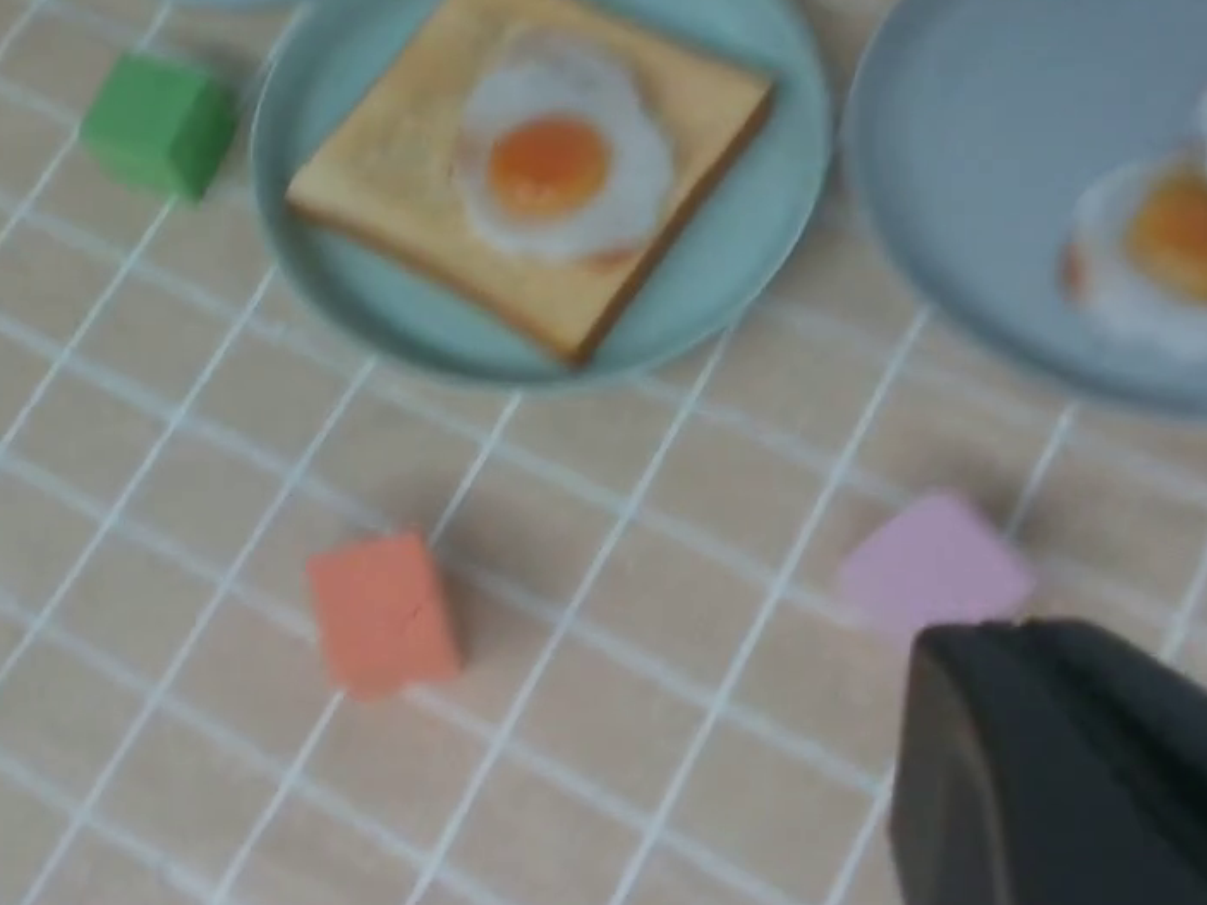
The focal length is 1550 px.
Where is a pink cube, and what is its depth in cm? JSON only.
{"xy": [936, 572], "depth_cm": 40.7}
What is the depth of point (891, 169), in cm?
48.7
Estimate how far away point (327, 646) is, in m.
0.431
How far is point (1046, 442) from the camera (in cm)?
45.0
